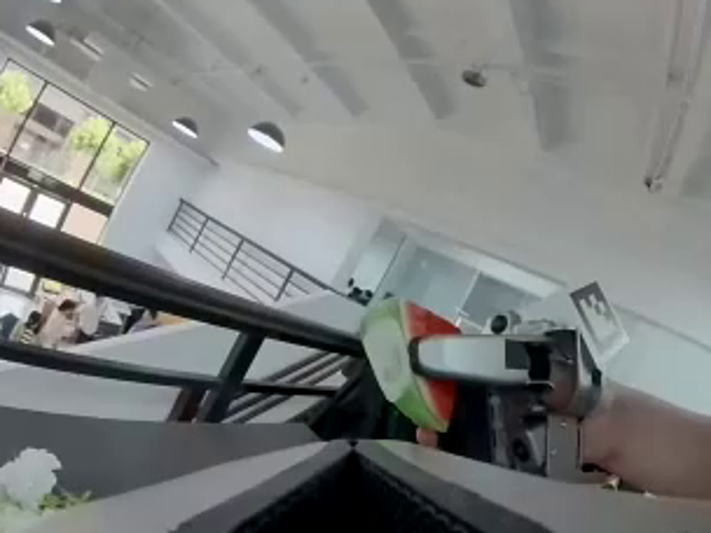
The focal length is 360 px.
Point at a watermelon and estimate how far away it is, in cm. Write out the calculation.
Location: (396, 365)
Endpoints: (404, 413), (412, 301)
Apparent size = √((412 - 404)² + (413 - 301)²) = 112 px
Physical size ≈ 6.8 cm
Distance from the camera = focal length × physical size / apparent size = 360 × 6.8 / 112 = 21.9 cm
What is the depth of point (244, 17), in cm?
383.3
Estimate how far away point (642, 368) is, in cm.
257.6
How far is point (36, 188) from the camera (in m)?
5.368
